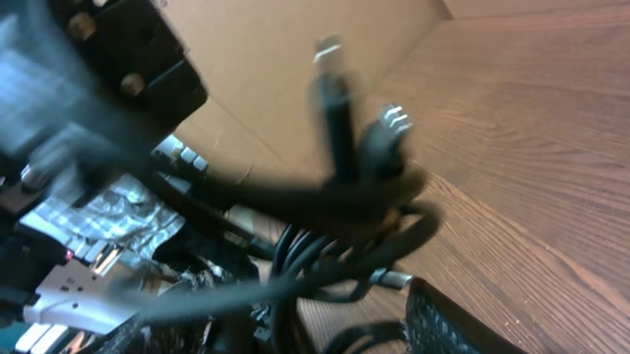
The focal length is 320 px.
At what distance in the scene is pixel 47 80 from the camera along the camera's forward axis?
104 millimetres

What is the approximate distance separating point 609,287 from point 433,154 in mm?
323

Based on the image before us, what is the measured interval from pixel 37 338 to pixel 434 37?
6.246 ft

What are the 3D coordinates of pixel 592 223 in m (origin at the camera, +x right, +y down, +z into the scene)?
(0.297, 0.052, 0.336)

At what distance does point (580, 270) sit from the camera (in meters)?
0.318

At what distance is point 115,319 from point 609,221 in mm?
547

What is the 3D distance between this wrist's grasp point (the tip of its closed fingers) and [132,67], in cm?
10.4

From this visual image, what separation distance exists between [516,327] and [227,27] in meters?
0.841

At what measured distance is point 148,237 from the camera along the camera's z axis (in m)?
1.403

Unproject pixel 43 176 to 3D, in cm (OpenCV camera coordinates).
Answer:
(-9.0, 0.0, 10.5)

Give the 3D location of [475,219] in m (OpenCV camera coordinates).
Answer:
(0.225, 0.061, 0.437)

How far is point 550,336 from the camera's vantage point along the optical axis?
0.993 ft

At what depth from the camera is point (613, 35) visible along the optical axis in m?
0.466

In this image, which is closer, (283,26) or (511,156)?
(511,156)

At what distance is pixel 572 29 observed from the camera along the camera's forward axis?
1.746 ft

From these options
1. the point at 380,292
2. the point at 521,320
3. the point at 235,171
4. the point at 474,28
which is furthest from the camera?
the point at 235,171

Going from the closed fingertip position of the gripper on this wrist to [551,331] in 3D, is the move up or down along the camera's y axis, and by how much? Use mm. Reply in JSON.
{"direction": "down", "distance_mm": 116}

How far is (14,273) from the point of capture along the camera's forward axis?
1.100 ft

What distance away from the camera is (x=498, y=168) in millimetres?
463

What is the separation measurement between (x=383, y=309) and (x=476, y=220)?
0.588ft

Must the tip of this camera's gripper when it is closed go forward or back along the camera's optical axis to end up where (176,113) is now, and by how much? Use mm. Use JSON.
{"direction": "forward", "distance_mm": 35}

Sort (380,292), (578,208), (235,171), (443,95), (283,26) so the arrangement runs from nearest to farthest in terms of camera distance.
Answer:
(578,208) → (380,292) → (443,95) → (283,26) → (235,171)

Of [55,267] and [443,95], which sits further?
[443,95]

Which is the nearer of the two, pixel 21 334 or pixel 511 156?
pixel 511 156

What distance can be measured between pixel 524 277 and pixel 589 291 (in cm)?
5.6

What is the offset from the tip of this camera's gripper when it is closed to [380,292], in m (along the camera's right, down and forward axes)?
(0.101, 0.140, 0.380)

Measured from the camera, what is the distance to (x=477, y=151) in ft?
1.674
